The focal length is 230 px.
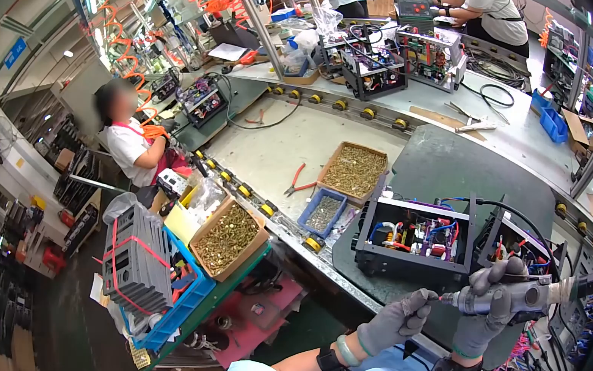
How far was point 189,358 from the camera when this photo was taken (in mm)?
709

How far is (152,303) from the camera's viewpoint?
48.2cm

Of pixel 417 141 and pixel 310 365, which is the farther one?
pixel 417 141

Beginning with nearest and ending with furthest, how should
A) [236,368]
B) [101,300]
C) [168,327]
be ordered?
[236,368] → [168,327] → [101,300]

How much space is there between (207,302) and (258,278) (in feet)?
1.008

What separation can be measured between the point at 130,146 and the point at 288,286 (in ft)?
3.421

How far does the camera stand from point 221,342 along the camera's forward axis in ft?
2.593

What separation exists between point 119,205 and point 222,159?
21.62 inches

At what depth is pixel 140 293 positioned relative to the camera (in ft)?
1.489

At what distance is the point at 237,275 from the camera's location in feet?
2.069

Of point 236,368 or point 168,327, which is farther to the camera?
point 168,327

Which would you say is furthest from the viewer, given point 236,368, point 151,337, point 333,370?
point 151,337

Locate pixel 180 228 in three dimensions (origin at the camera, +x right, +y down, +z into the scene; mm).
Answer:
(-403, 151, 727)

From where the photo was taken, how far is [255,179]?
0.947 m

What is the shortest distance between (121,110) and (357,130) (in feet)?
4.145

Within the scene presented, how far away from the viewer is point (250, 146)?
3.545 feet

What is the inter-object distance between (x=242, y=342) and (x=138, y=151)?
1.065 meters

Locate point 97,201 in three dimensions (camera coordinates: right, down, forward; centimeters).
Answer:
(-327.7, 25.3, 278.8)

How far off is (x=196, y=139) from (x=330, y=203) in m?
0.822

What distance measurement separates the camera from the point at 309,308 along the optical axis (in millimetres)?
1231

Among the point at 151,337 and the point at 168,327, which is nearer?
the point at 151,337

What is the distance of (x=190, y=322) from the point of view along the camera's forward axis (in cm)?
56.5

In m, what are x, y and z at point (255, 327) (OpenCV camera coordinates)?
(-0.162, 0.599, 0.838)
